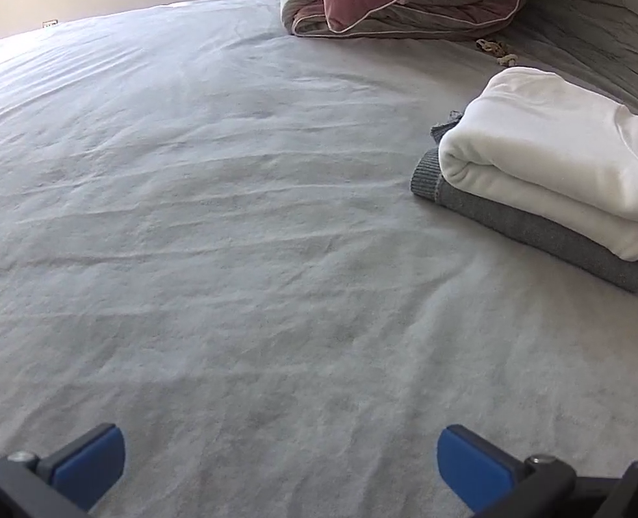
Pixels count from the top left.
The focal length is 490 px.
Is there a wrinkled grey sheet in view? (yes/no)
yes
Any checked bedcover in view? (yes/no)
no
